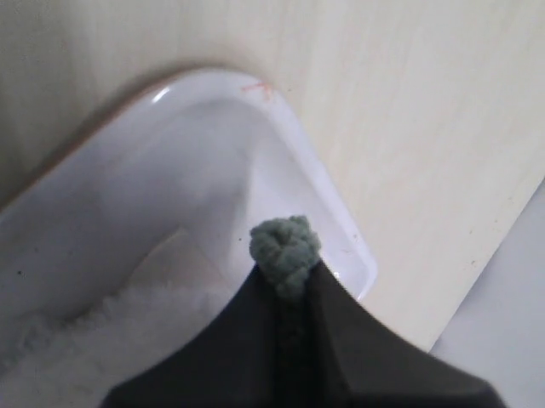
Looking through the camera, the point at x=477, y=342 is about 480 mm away.
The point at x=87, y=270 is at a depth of 122 mm.
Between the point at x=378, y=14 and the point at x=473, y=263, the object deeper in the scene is the point at x=473, y=263.
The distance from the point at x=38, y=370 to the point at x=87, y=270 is 27 mm.
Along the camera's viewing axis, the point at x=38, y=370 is 105 mm out.
